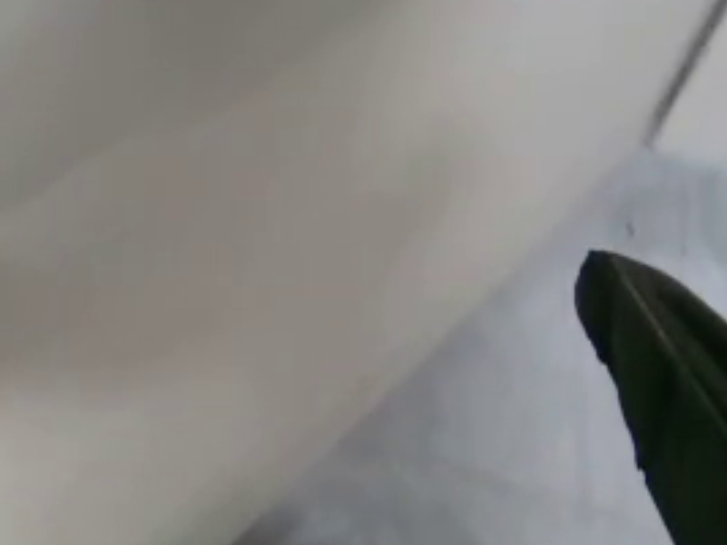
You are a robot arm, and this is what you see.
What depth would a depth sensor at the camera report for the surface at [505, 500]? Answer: The estimated depth of the surface at [505, 500] from the camera is 68 centimeters.
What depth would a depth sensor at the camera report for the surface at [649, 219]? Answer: The estimated depth of the surface at [649, 219] from the camera is 72 centimeters.
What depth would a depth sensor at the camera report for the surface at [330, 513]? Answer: The estimated depth of the surface at [330, 513] from the camera is 69 centimeters.
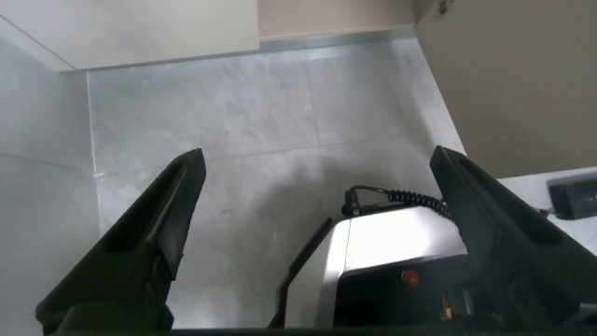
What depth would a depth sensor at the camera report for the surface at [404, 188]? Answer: The estimated depth of the surface at [404, 188] from the camera is 80 centimeters.
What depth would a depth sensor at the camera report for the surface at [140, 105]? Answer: The estimated depth of the surface at [140, 105] from the camera is 76 centimeters.
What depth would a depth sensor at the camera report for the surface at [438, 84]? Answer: The estimated depth of the surface at [438, 84] from the camera is 70 centimeters.
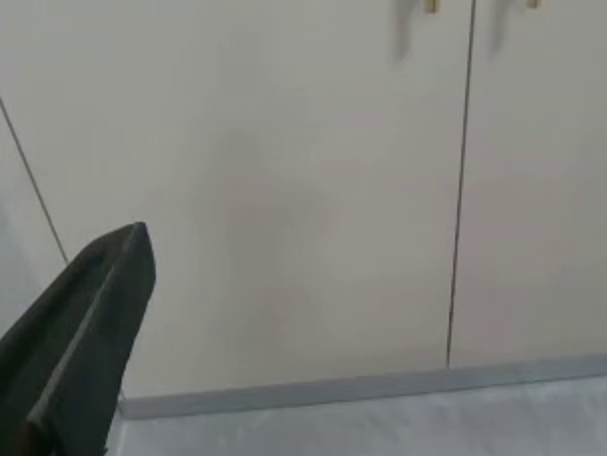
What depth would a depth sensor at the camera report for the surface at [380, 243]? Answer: The estimated depth of the surface at [380, 243] from the camera is 67 centimeters.
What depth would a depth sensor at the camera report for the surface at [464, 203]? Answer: The estimated depth of the surface at [464, 203] from the camera is 65 centimeters.
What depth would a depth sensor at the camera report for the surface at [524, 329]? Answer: The estimated depth of the surface at [524, 329] from the camera is 76 centimeters.
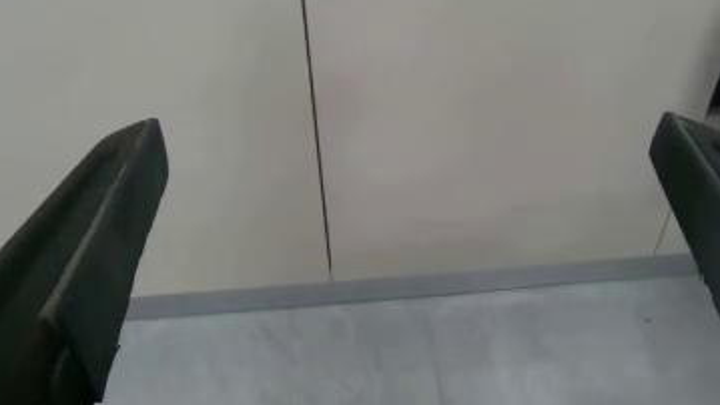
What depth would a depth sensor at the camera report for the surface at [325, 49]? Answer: The estimated depth of the surface at [325, 49] from the camera is 58 centimeters.
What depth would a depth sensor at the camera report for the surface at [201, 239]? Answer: The estimated depth of the surface at [201, 239] from the camera is 74 centimeters.
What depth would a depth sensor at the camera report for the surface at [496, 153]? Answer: The estimated depth of the surface at [496, 153] from the camera is 69 centimeters.
